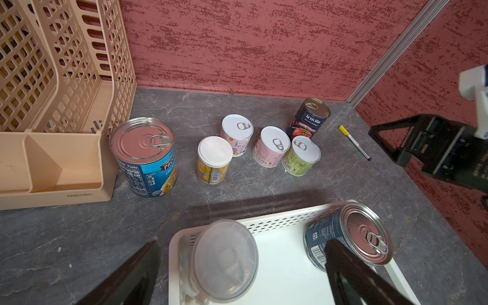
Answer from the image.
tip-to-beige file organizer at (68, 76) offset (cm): 32.1 left; 6.1 up; 27.8 forward
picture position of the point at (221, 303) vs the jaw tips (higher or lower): lower
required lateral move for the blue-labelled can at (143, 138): left
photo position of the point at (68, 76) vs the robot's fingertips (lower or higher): higher
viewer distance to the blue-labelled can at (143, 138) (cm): 26.1
